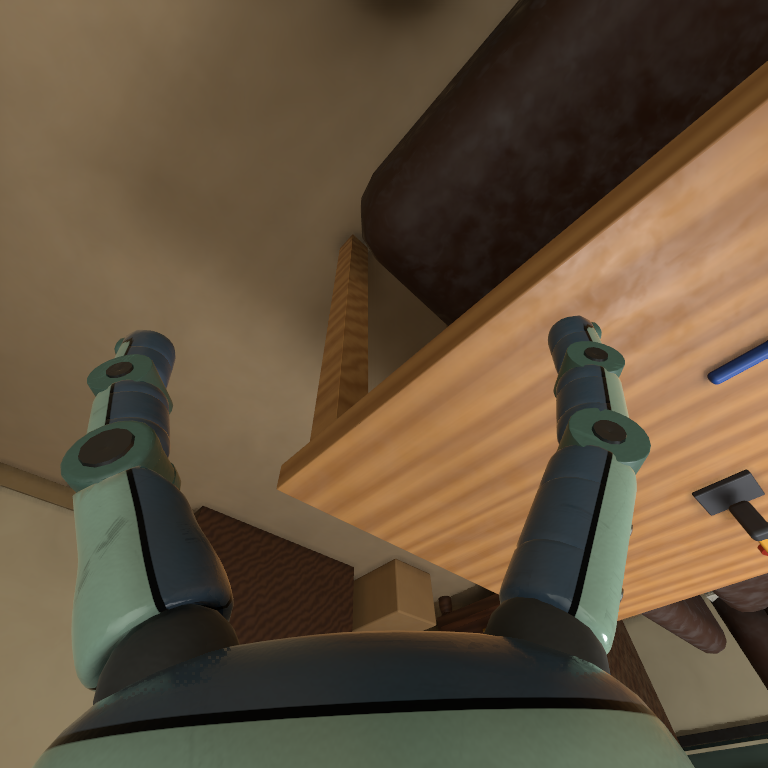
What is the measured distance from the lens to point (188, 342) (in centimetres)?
132.7

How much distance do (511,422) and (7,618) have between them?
6.597 feet

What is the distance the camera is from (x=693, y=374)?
0.396 metres

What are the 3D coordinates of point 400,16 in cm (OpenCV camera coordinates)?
(3.6, -79.2, 83.1)

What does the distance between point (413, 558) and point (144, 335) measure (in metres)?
2.502

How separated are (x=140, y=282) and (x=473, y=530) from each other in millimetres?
1198

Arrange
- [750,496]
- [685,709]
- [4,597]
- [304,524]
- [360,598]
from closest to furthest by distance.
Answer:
[750,496] → [4,597] → [304,524] → [360,598] → [685,709]

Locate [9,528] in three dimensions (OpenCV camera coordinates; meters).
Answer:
(-1.532, 0.591, 1.578)

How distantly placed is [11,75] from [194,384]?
2.992 ft

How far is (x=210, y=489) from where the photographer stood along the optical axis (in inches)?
72.62

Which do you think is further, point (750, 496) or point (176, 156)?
point (176, 156)

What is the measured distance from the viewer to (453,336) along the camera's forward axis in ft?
1.237

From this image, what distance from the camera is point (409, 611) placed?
7.036 feet

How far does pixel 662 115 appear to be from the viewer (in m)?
0.675

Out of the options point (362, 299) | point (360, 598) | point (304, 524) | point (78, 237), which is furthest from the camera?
point (360, 598)

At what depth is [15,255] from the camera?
1.122 metres

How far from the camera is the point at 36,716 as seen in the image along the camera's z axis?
1.344 metres

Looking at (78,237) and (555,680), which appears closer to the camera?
(555,680)

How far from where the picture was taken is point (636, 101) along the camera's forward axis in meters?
0.661

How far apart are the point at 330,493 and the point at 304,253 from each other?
851 mm

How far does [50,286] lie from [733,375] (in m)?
1.614

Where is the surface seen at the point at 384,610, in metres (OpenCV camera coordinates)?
(0.003, 1.270, 2.164)

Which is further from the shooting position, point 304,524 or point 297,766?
point 304,524
